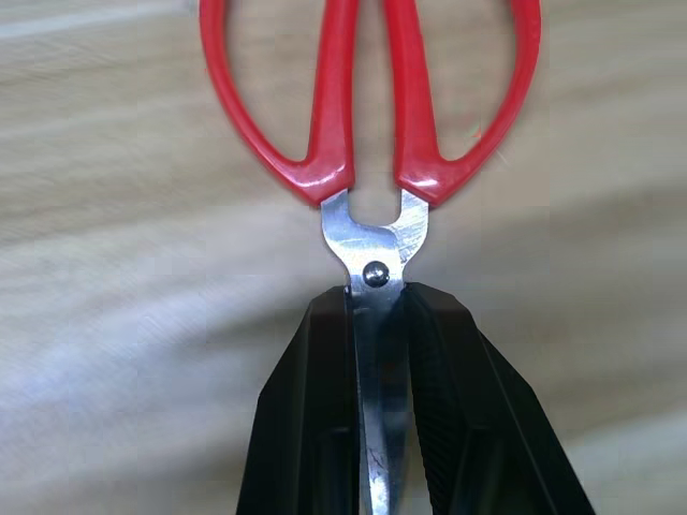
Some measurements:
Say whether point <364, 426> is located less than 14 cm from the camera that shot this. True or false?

true

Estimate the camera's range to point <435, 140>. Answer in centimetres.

10.5

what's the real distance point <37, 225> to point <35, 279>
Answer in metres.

0.013

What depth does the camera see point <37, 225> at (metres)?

0.104

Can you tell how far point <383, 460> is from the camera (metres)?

0.095

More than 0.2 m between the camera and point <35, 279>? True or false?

false

